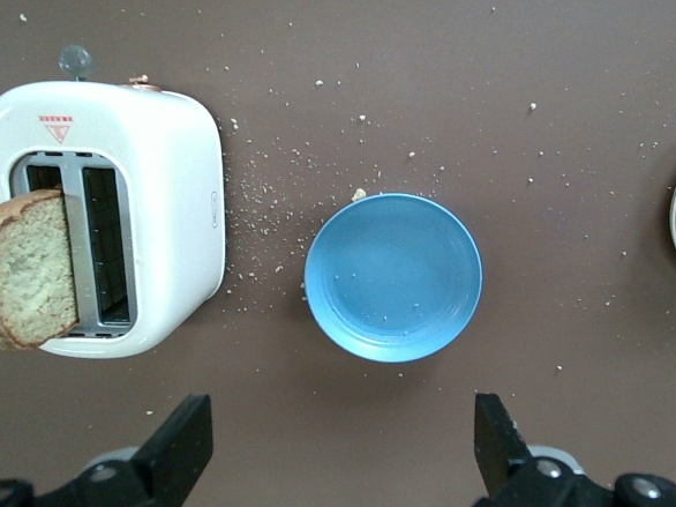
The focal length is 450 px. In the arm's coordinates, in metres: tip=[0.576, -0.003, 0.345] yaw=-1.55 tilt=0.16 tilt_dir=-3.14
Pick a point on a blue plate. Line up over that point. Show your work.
Blue plate: pixel (393, 269)
Going straight down, the gripper lands at: (363, 215)
Error right in the image ≈ 0.033 m
Error up in the image ≈ -0.066 m
Image right, in the arm's axes = (cos(yaw), sin(yaw)) = (cos(-1.55), sin(-1.55)) = (0.021, -1.000)
Image up, in the arm's axes = (-sin(yaw), cos(yaw)) = (1.000, 0.021)
Move = error right * image right + error up * image up = 0.033 * (0.021, -1.000) + (-0.066) * (1.000, 0.021) = (-0.065, -0.034) m
Goal = tip + move = (0.576, -0.003) + (-0.065, -0.034) = (0.511, -0.037) m
Distance to move = sqrt((-0.065)^2 + (-0.034)^2) = 0.073 m
Already lined up (within 0.02 m)? 0.073 >= 0.02, so no
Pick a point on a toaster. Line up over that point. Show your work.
Toaster: pixel (132, 151)
Going straight down, the gripper lands at: (363, 215)
Error right in the image ≈ -0.166 m
Error up in the image ≈ 0.082 m
Image right, in the arm's axes = (cos(yaw), sin(yaw)) = (cos(-1.55), sin(-1.55)) = (0.021, -1.000)
Image up, in the arm's axes = (-sin(yaw), cos(yaw)) = (1.000, 0.021)
Move = error right * image right + error up * image up = -0.166 * (0.021, -1.000) + 0.082 * (1.000, 0.021) = (0.079, 0.168) m
Goal = tip + move = (0.576, -0.003) + (0.079, 0.168) = (0.655, 0.165) m
Distance to move = sqrt(0.079^2 + 0.168^2) = 0.186 m
Already lined up (within 0.02 m)? 0.186 >= 0.02, so no
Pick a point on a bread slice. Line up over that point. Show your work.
Bread slice: pixel (37, 282)
Going straight down, the gripper lands at: (363, 215)
Error right in the image ≈ -0.235 m
Error up in the image ≈ -0.007 m
Image right, in the arm's axes = (cos(yaw), sin(yaw)) = (cos(-1.55), sin(-1.55)) = (0.021, -1.000)
Image up, in the arm's axes = (-sin(yaw), cos(yaw)) = (1.000, 0.021)
Move = error right * image right + error up * image up = -0.235 * (0.021, -1.000) + (-0.007) * (1.000, 0.021) = (-0.012, 0.235) m
Goal = tip + move = (0.576, -0.003) + (-0.012, 0.235) = (0.564, 0.232) m
Distance to move = sqrt((-0.012)^2 + 0.235^2) = 0.235 m
Already lined up (within 0.02 m)? 0.235 >= 0.02, so no
